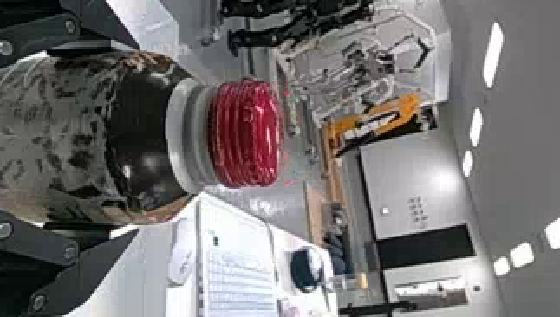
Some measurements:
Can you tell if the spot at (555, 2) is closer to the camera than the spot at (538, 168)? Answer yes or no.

yes

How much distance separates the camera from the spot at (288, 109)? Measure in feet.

13.5 ft

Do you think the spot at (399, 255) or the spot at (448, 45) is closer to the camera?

the spot at (448, 45)

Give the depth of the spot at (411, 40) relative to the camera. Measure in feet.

12.5 ft

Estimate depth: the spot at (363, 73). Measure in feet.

12.5 ft

